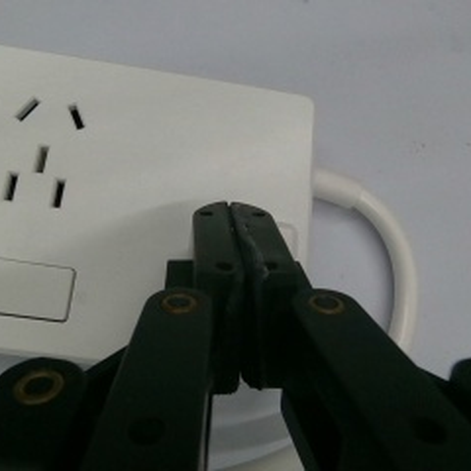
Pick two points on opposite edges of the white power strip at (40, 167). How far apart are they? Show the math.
Physical size ≈ 8.4 cm
Edges: (19, 352), (54, 55)
Size in pixels = sqrt((54 - 19)^2 + (352 - 55)^2) = 299 px
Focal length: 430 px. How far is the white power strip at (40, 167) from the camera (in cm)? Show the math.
Distance from the camera = focal length * physical size / size in pixels = 430 * 8.4 / 299 = 12.1 cm
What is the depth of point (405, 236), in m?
0.139
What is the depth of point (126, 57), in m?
0.155
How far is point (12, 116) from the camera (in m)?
0.119
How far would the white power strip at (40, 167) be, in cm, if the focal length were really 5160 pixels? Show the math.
Distance from the camera = focal length * physical size / size in pixels = 5160 * 8.4 / 299 = 145.0 cm
